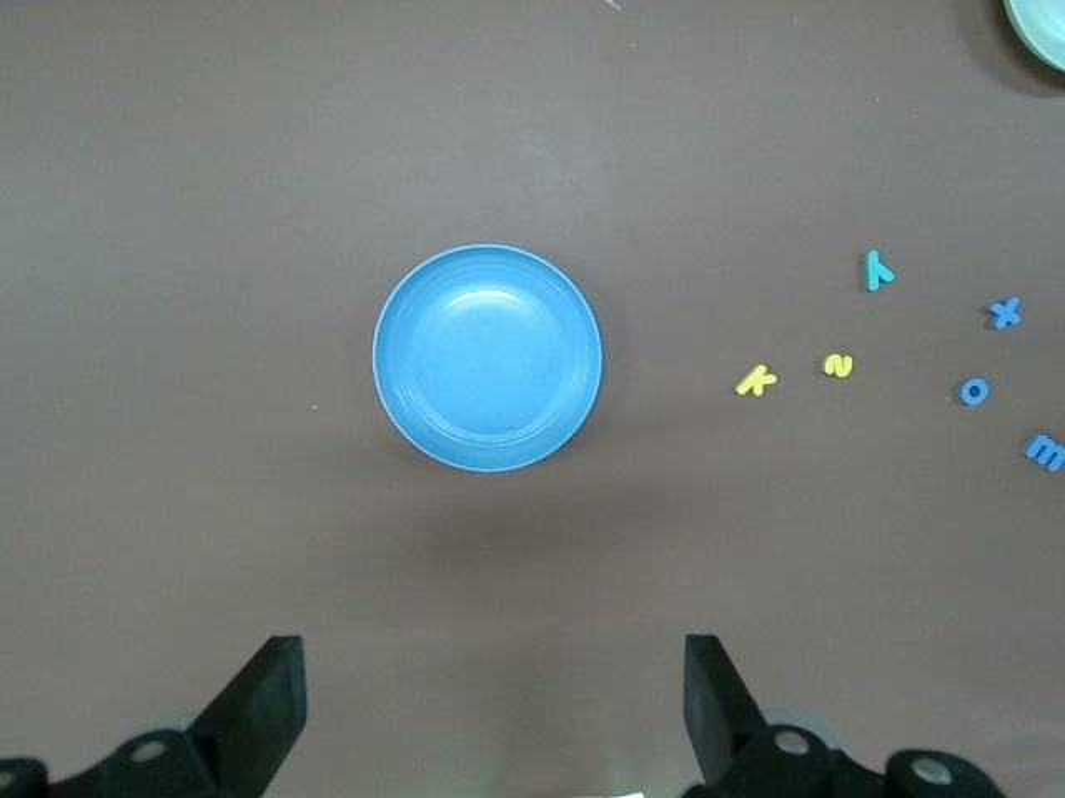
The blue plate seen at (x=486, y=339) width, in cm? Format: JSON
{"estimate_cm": 19.9}

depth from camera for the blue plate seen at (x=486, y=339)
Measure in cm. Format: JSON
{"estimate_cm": 57.1}

